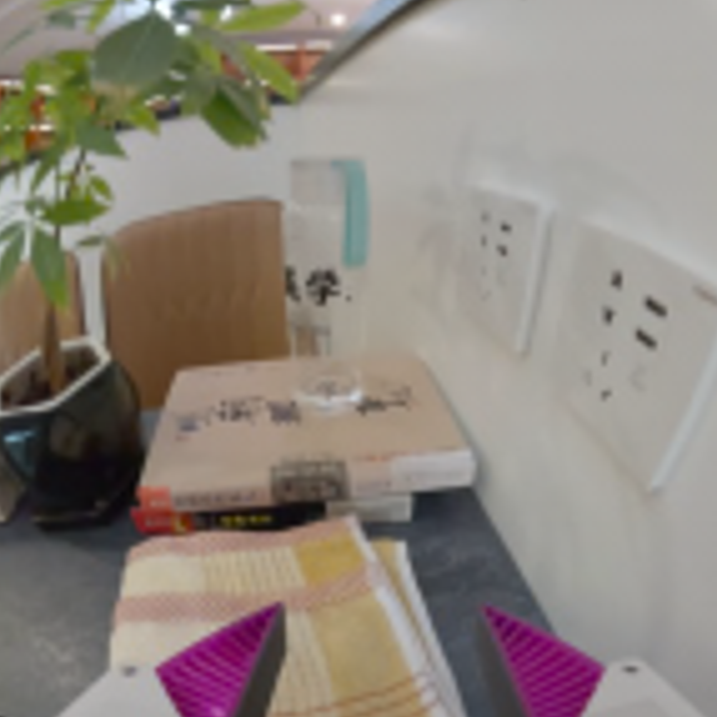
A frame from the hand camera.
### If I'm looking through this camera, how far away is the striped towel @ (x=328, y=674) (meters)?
0.170

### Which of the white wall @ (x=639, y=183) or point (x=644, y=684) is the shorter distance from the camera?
point (x=644, y=684)

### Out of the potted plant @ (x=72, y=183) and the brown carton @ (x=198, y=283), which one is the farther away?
brown carton

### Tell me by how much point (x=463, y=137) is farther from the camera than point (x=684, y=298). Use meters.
0.158

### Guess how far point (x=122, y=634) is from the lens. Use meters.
0.176

